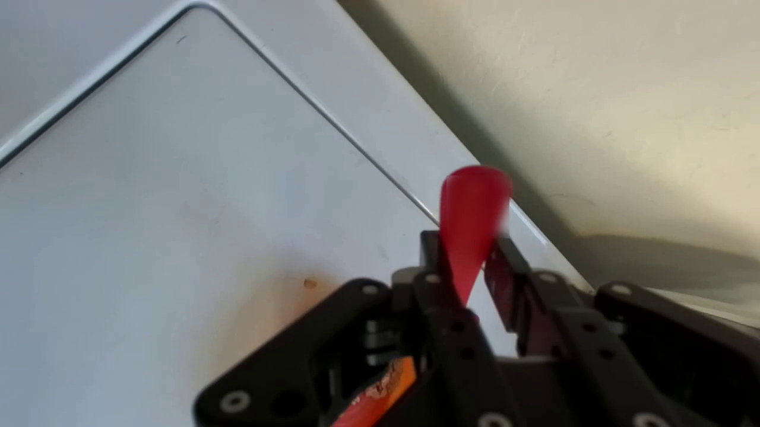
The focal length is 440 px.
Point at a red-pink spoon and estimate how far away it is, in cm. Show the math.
Location: (476, 191)
Opposite edges: (440, 224), (494, 241)
Size in the image = √((494 − 440)² + (241 − 224)²) = 57 px
Physical size ≈ 2.1 cm
Distance from the camera = focal length × physical size ÷ size in the image = 440 × 2.1 ÷ 57 = 16.2 cm
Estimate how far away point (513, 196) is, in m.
0.57
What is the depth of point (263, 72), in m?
0.31
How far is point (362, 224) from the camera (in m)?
0.34
